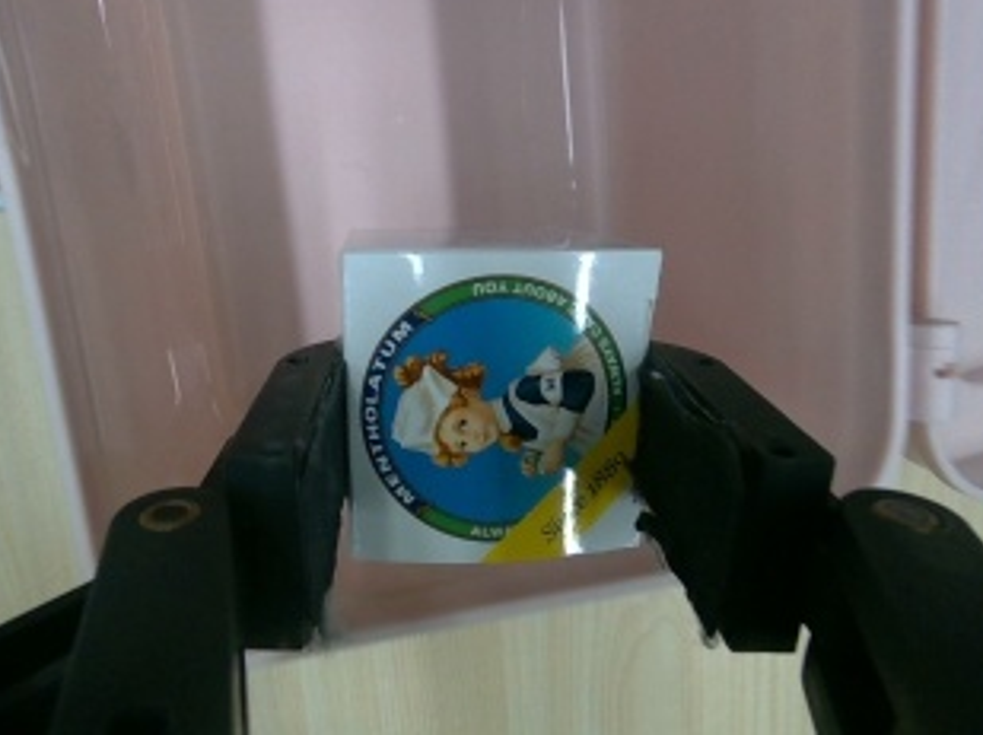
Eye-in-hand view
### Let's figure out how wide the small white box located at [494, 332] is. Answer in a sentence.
It's about 4.0 cm across.

